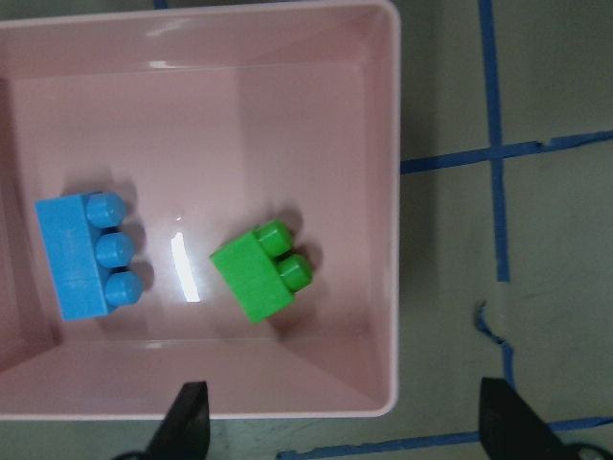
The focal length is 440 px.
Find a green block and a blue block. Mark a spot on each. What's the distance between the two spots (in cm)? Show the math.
Green block: pixel (262, 283), depth: about 33.0 cm
Blue block: pixel (90, 254), depth: about 32.8 cm
Offset in the image plane: about 13.0 cm
Depth offset = 33.0 - 32.8 = 0.2 cm
Straight-line distance = sqrt(offset in the image plane^2 + depth offset^2) = sqrt(13.0^2 + 0.2^2) = 13.0 cm
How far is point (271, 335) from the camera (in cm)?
37.1
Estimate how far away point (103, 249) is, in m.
0.331
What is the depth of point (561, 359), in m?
0.368
